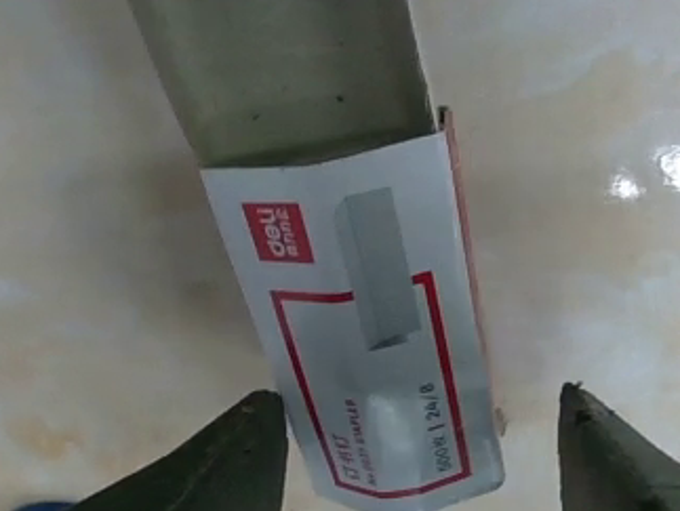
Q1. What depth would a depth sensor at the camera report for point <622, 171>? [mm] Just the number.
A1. 133

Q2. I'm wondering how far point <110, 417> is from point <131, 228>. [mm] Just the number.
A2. 48

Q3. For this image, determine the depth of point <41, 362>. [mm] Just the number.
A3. 166

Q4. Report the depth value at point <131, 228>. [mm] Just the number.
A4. 147

